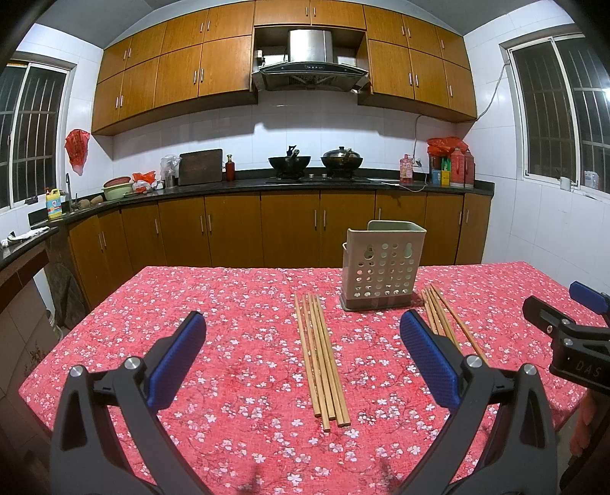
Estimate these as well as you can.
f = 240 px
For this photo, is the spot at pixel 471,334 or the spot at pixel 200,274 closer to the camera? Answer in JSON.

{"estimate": "spot at pixel 471,334"}

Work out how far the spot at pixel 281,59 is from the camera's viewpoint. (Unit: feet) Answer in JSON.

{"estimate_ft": 5.3}

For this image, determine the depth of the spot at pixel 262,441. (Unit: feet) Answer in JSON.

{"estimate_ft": 0.5}

